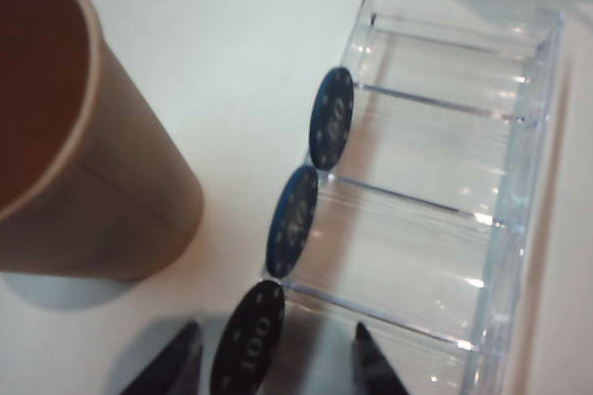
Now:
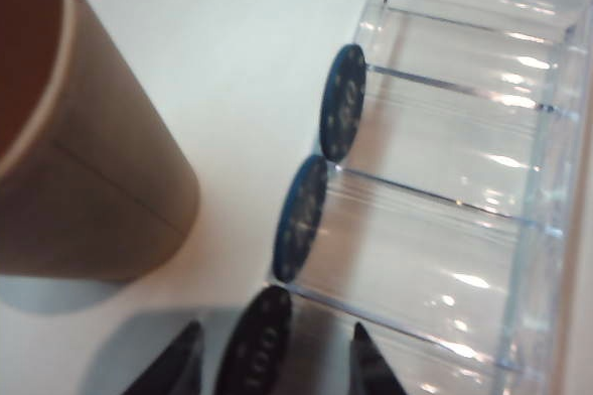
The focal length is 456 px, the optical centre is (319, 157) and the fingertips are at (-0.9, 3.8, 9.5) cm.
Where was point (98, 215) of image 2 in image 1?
[113, 222]
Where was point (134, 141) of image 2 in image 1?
[146, 159]
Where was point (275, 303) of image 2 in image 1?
[268, 296]
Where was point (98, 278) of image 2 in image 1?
[110, 277]
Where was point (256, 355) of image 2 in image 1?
[250, 341]
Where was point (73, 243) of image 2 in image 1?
[91, 246]
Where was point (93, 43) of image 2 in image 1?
[114, 82]
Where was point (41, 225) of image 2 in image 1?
[65, 231]
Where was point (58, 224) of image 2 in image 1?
[79, 230]
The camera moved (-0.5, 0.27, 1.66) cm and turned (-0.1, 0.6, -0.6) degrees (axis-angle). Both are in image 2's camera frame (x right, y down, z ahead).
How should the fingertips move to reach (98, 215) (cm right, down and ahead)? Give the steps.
Same point in image 1: (113, 222)
Lens distortion: small
Corrected for the turn = (113, 222) rotated by (0.1, -0.6, 0.6) degrees = (107, 219)
Shift in x = 107 − 98 = 9 px, too small to triangulate
Depth by eye ≈ 10.2 cm
Right of the camera = (x − centre x) × depth ÷ focal length = (98 − 319) × 10.2 ÷ 456 = -4.9 cm
Down from the camera = (y − centre y) × depth ÷ focal length = (215 − 157) × 10.2 ÷ 456 = 1.3 cm
Offset = (right, down, depth) − fingertips = (-4.9, 1.3, 10.2) − (-0.9, 3.8, 9.5) = (-4.0, -2.5, 0.7) cm
Between the fingers? no
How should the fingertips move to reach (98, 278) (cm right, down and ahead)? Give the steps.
Same point in image 1: (110, 277)
Lens distortion: small
Corrected for the turn = (110, 277) rotated by (0.1, -0.6, 0.6) degrees = (103, 275)
Shift in x = 103 − 98 = 5 px, too small to triangulate
Depth by eye ≈ 13.7 cm
Right of the camera = (x − centre x) × depth ÷ focal length = (98 − 319) × 13.7 ÷ 456 = -6.6 cm
Down from the camera = (y − centre y) × depth ÷ focal length = (278 − 157) × 13.7 ÷ 456 = 3.6 cm
Offset = (right, down, depth) − fingertips = (-6.6, 3.6, 13.7) − (-0.9, 3.8, 9.5) = (-5.7, -0.2, 4.2) cm
Between the fingers? no
